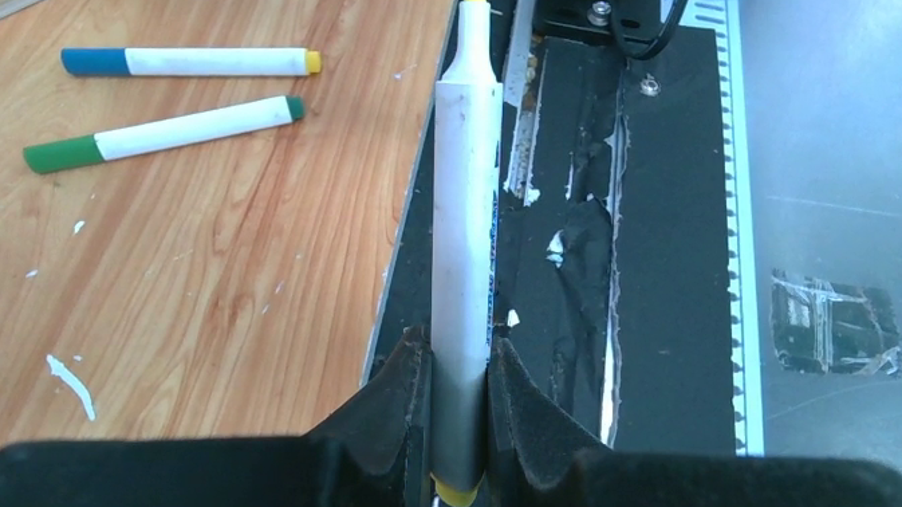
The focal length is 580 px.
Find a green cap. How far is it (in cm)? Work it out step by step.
Location: (66, 154)
Endpoints: (26, 161), (98, 148)
Span in pixels = √((98 - 26)² + (161 - 148)²) = 73 px
True span ≈ 3.1 cm
Distance = focal length × true span / span in pixels = 580 × 3.1 / 73 = 24.6 cm
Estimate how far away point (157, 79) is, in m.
0.286
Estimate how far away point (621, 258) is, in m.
0.262
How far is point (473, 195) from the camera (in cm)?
10.5
